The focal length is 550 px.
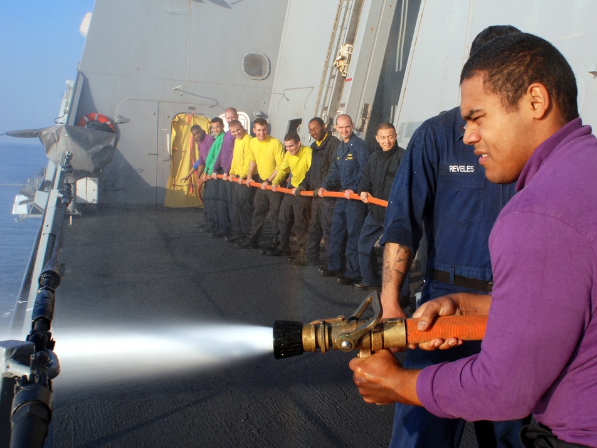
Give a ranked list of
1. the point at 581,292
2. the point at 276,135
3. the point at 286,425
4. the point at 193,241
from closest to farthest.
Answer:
1. the point at 581,292
2. the point at 286,425
3. the point at 193,241
4. the point at 276,135

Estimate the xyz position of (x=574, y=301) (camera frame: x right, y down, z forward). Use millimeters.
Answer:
(535, 150, 1070)

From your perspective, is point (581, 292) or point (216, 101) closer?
point (581, 292)

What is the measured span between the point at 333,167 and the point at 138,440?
5460mm

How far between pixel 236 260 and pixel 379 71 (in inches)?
177

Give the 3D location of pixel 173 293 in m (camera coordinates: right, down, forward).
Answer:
(-1.48, 0.82, 6.57)

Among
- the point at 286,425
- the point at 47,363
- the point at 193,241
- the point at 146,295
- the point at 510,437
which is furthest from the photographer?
the point at 193,241

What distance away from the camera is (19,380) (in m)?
1.34

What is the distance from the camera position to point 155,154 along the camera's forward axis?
613 inches

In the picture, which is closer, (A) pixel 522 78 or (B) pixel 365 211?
(A) pixel 522 78

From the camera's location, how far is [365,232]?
7044 mm

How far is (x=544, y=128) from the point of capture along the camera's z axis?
137cm

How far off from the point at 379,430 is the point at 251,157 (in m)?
7.47

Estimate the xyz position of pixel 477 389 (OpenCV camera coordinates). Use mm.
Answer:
(391, 361, 1206)

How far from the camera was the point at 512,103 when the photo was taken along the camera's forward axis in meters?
1.39

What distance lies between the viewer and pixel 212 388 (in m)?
3.97

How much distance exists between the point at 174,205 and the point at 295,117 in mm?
4531

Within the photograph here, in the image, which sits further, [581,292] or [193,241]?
[193,241]

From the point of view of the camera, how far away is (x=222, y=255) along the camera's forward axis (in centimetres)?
927

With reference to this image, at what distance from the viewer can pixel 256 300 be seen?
629cm

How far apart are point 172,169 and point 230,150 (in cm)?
488

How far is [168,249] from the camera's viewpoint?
31.3ft

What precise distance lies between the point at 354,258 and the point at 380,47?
15.4 ft
